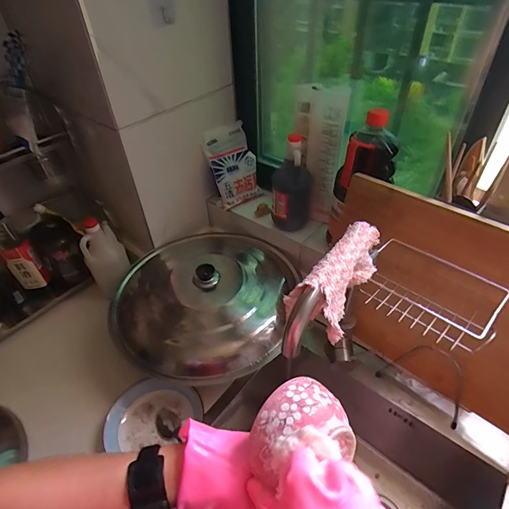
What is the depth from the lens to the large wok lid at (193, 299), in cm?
74.9
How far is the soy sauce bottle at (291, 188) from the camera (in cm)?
76.1
